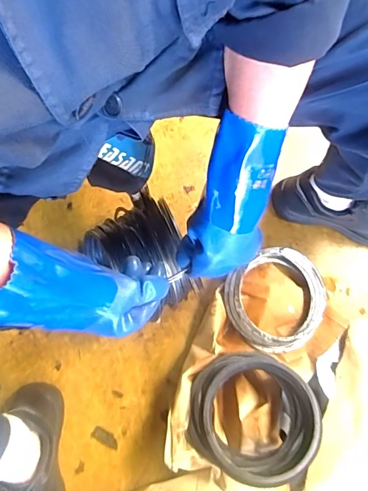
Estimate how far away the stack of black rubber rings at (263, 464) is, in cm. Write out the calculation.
Edge pixels: (255, 352), (255, 487)
Real size: about 20.9 cm
Apparent size = 487 - 352 = 135 px
Focal length: about 410 px
Distance from the camera = focal length * real size / apparent size = 410 * 20.9 / 135 = 63.5 cm
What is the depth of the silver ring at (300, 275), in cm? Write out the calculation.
Edge pixels: (274, 247), (274, 353)
Real size: about 18.6 cm
Apparent size = 353 - 247 = 106 px
Distance from the camera = focal length * real size / apparent size = 410 * 18.6 / 106 = 71.9 cm
